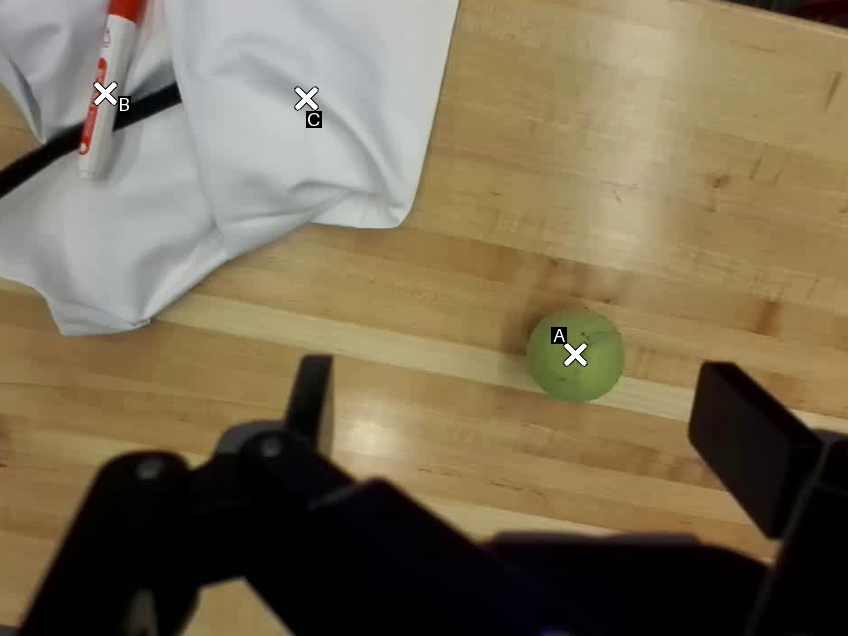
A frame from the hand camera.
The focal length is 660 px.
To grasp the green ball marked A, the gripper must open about 65 mm.
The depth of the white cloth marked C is 404 mm.
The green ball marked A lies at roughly 434 mm from the camera.
